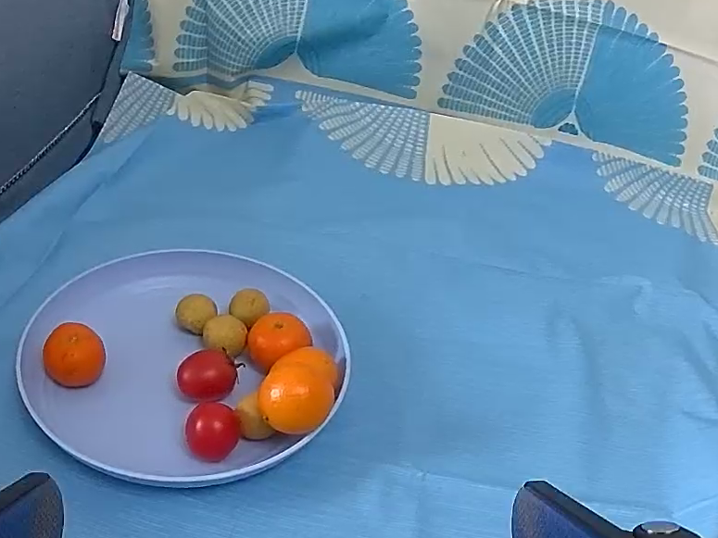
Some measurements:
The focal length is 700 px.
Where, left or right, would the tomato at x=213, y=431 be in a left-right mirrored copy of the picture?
right
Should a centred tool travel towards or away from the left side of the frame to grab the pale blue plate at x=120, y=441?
towards
